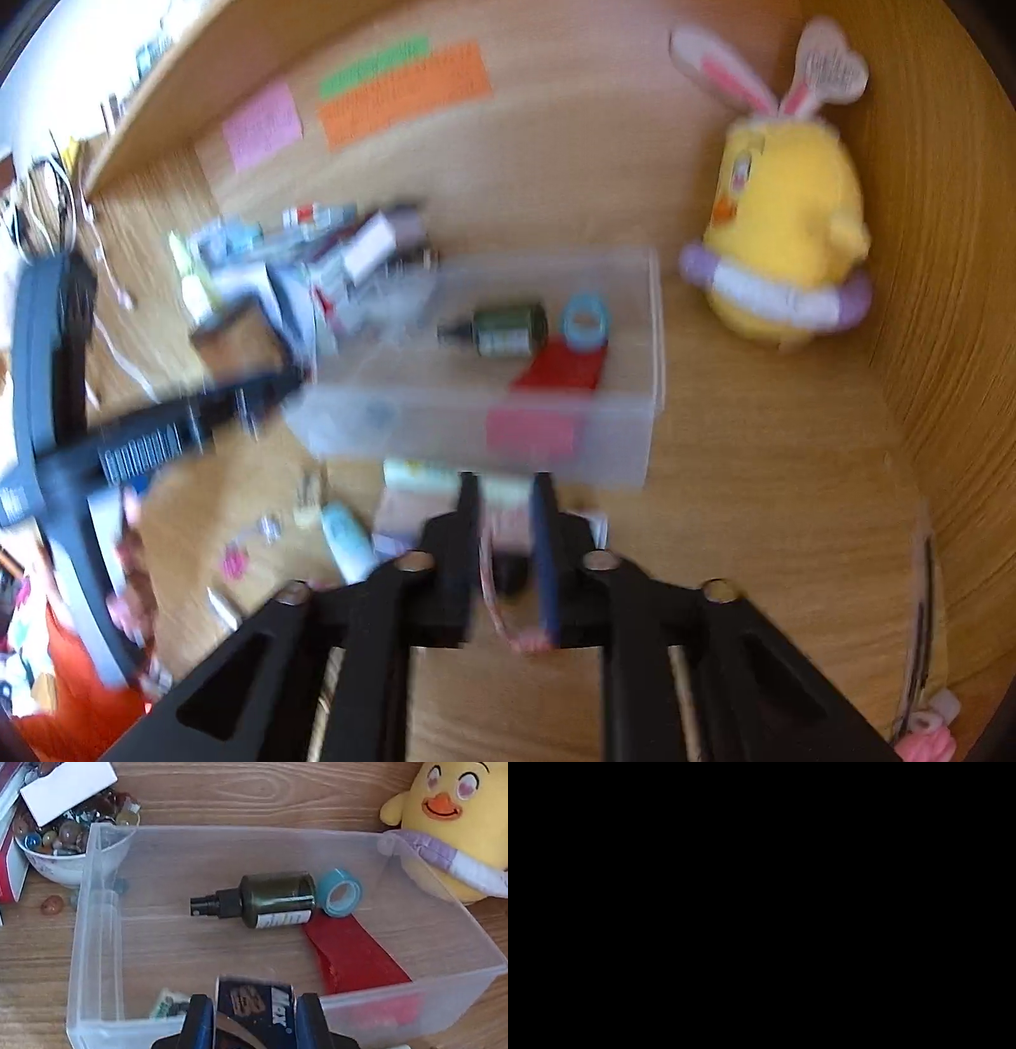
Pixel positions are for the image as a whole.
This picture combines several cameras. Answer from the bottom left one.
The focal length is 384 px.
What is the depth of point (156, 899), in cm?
30.1
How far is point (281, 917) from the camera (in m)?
0.288
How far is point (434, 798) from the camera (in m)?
0.349
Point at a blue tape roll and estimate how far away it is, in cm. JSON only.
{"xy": [338, 891], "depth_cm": 32.7}
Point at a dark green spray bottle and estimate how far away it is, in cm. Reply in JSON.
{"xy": [267, 900], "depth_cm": 28.3}
